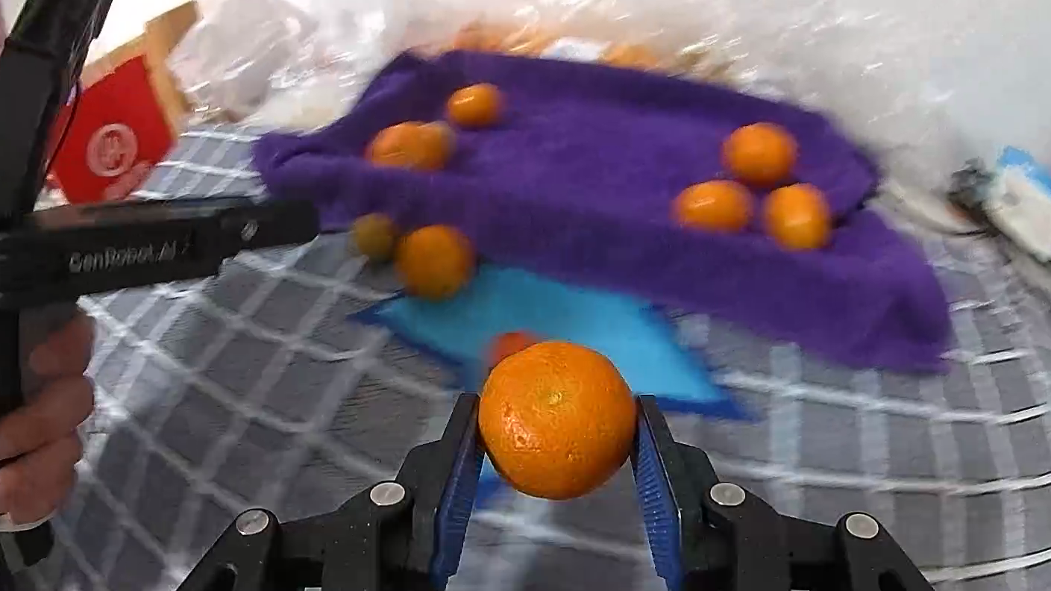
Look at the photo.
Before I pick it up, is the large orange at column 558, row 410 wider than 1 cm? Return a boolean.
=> true
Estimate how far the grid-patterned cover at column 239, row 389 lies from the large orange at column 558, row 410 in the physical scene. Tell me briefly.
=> That's roughly 14.9 cm.
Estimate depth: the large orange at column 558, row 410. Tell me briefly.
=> 9.9 cm, roughly.
